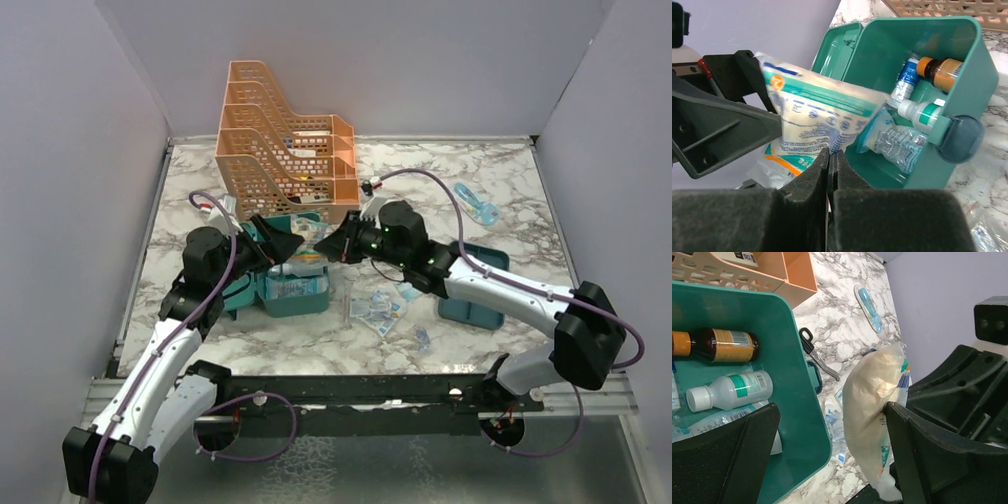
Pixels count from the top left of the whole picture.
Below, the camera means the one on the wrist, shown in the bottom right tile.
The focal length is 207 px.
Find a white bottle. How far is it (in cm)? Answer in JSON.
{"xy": [730, 391], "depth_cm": 25.6}
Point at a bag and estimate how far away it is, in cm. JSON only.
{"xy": [874, 409], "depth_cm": 13.6}
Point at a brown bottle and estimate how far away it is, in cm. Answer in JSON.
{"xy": [724, 345], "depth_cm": 26.2}
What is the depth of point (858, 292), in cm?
63.2
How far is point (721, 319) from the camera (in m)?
0.254
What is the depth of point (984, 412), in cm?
19.0
